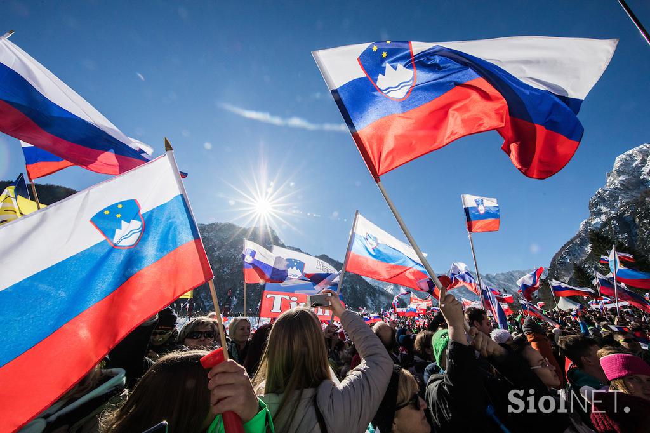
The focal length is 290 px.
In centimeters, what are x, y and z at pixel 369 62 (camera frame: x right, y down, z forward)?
(54, -185, 348)

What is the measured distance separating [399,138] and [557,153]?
5.91 ft

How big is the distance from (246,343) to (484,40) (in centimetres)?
562

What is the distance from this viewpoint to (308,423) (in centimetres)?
144

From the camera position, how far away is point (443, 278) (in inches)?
360

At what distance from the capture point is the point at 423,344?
4.69m

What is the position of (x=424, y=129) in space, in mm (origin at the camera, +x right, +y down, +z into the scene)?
(1169, -1021, 3389)

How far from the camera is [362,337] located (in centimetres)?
188

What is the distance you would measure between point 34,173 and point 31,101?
4.60 feet

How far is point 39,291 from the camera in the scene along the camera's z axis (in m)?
1.68

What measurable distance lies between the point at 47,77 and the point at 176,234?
12.4ft

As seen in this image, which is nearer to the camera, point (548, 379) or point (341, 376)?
point (548, 379)

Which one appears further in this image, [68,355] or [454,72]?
[454,72]

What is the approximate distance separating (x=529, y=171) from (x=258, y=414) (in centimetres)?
377

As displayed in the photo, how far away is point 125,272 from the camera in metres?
1.98

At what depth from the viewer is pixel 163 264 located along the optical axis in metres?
2.09

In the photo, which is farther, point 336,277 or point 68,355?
point 336,277

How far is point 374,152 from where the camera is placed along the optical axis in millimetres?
3221

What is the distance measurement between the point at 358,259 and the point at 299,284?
14.7 feet

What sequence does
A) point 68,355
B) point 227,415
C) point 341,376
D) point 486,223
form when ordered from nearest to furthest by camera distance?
point 227,415
point 68,355
point 341,376
point 486,223

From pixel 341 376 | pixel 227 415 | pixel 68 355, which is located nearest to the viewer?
pixel 227 415

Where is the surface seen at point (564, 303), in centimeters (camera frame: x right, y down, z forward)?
(1690, 611, 2044)

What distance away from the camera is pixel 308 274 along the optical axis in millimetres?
10281
